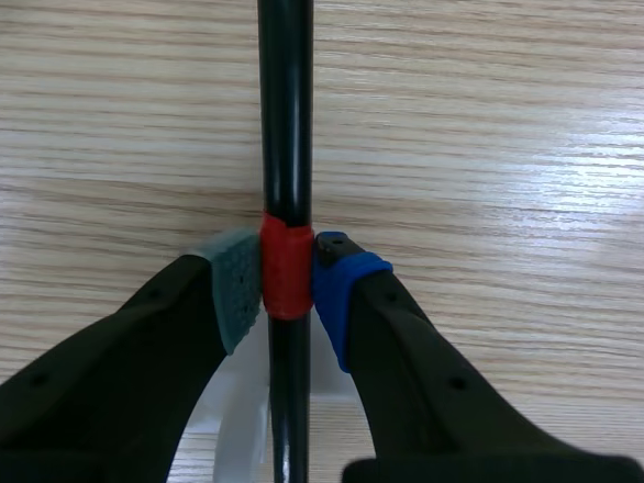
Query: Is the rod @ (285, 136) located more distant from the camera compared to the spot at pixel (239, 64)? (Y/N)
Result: N
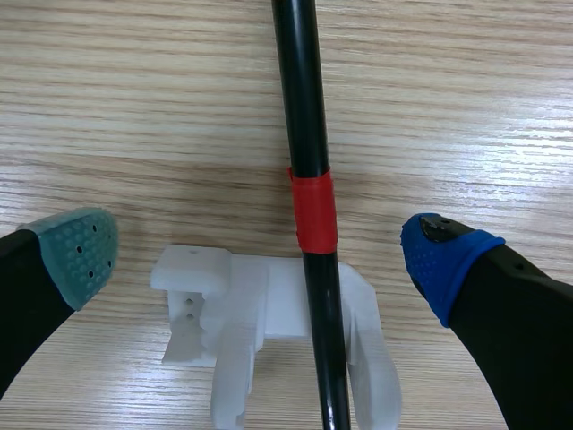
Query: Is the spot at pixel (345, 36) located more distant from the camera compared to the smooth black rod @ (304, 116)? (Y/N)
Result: Y
